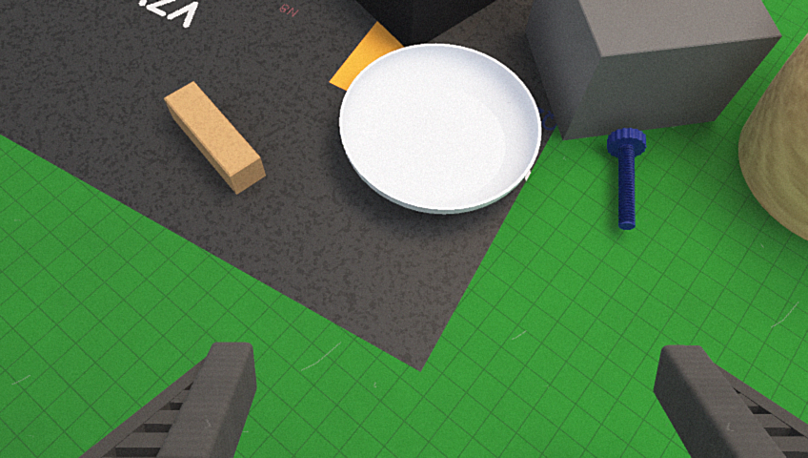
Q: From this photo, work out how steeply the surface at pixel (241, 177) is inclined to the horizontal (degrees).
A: 90 deg
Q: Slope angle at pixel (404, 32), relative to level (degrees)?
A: 90 deg
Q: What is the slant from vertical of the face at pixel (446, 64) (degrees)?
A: 41 deg
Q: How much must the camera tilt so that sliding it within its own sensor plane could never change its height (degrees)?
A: 27 deg
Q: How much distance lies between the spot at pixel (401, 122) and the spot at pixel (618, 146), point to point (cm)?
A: 11 centimetres
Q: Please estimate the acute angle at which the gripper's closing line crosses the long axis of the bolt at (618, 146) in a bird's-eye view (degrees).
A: 81 deg
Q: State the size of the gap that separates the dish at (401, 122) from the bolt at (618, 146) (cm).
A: 4 centimetres
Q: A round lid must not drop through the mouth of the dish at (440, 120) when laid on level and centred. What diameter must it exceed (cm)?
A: 10 centimetres
